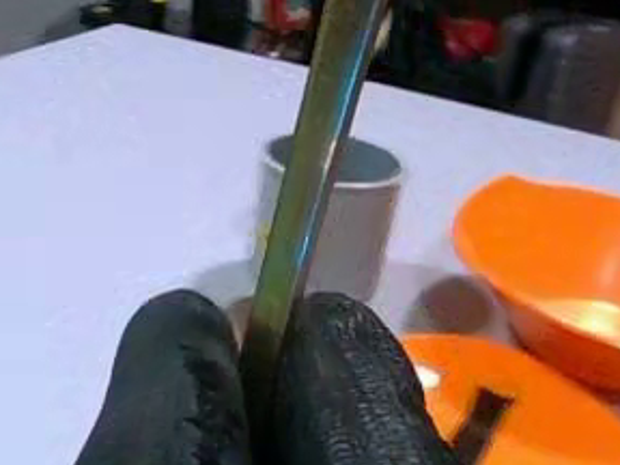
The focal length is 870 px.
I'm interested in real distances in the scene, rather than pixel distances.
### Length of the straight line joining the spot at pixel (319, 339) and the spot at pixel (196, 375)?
around 1.4 cm

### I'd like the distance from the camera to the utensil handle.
around 7.7 cm

